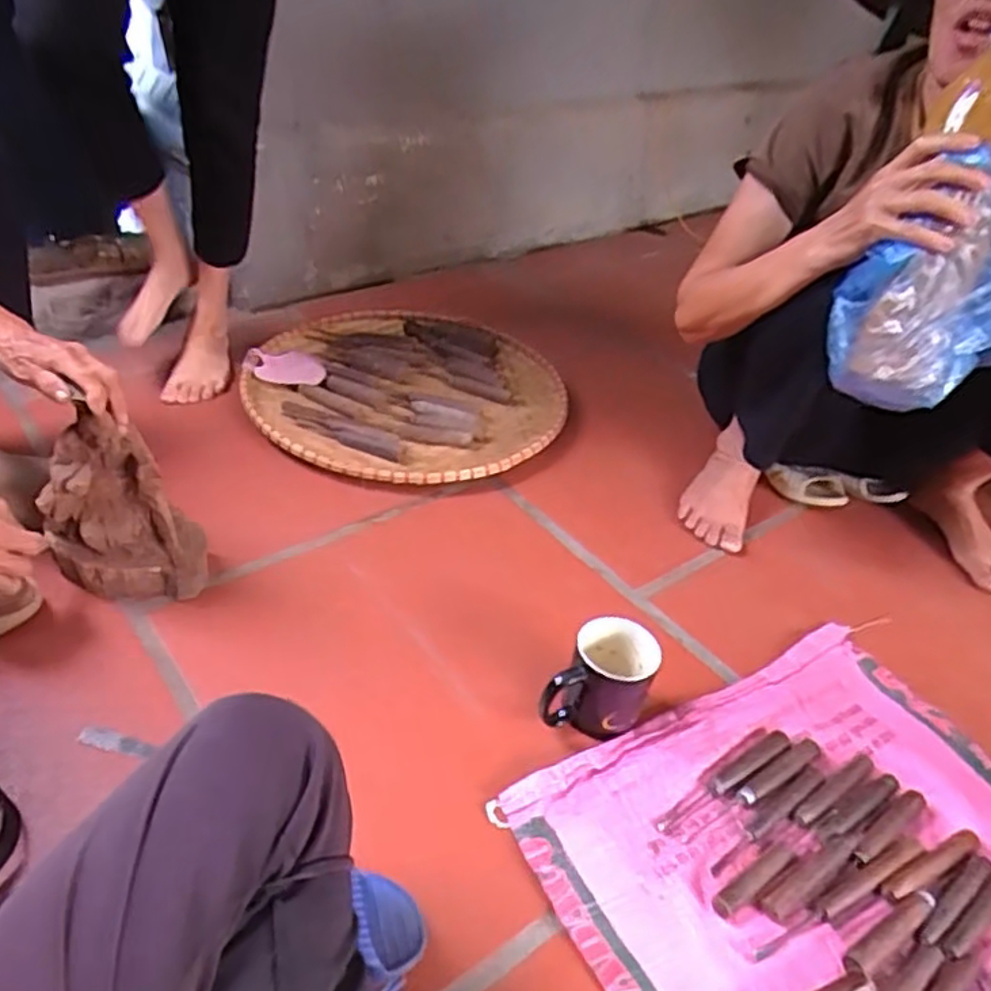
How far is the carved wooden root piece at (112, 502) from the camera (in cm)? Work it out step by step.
Endpoints: (78, 402), (200, 593)
Actual size ≈ 24.5 cm
Size in pixels = sqrt((200 - 78)^2 + (593 - 402)^2) = 227 px
Focal length ≈ 810 px
Distance from the camera = focal length * actual size / size in pixels = 810 * 24.5 / 227 = 87.4 cm
